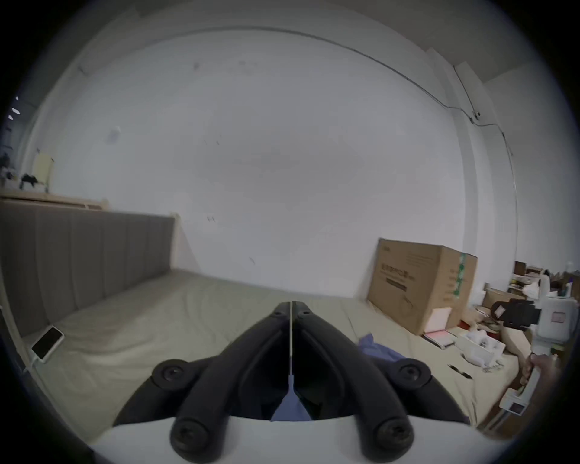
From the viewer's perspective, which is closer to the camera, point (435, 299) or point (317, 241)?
point (435, 299)

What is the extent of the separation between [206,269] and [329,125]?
1435mm

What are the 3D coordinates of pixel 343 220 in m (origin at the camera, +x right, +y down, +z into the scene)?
(0.386, -0.091, 1.209)

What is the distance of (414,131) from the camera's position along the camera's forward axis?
124.9 cm

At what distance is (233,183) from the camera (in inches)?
43.49

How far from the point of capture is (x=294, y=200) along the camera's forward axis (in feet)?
3.805

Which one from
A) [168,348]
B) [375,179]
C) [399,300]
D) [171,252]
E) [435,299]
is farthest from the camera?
[375,179]

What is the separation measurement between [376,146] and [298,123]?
681mm

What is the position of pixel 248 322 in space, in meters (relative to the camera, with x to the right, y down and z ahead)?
(-0.179, 0.381, 0.654)

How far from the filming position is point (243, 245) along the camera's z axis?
3.706 ft

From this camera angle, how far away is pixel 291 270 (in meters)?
1.173

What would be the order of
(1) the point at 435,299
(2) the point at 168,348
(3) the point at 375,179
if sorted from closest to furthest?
(2) the point at 168,348
(1) the point at 435,299
(3) the point at 375,179

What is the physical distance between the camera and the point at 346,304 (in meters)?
1.051

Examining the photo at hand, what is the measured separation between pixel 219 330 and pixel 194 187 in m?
0.958

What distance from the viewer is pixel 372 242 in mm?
1245

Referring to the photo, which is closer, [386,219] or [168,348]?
[168,348]

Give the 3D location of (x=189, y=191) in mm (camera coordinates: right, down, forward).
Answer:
(-717, -293, 1067)

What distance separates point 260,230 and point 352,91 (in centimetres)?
152.8

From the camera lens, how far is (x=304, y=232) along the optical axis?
1.176m

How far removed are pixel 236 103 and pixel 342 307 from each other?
5.558 feet

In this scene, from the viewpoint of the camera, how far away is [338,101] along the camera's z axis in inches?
46.07

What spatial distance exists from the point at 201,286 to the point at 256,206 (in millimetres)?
621

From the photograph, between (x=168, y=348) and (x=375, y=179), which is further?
(x=375, y=179)
